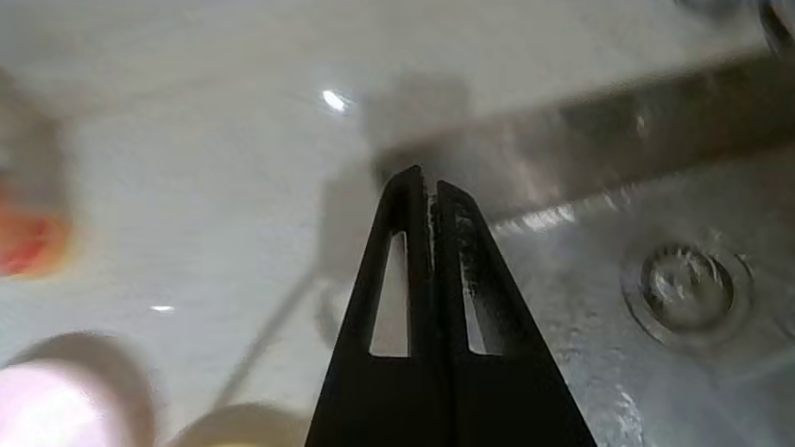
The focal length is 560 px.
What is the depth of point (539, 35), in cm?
38.8
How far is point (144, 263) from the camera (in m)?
0.37
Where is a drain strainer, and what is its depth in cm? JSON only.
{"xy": [684, 278], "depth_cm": 50.5}
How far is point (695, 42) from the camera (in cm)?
36.7
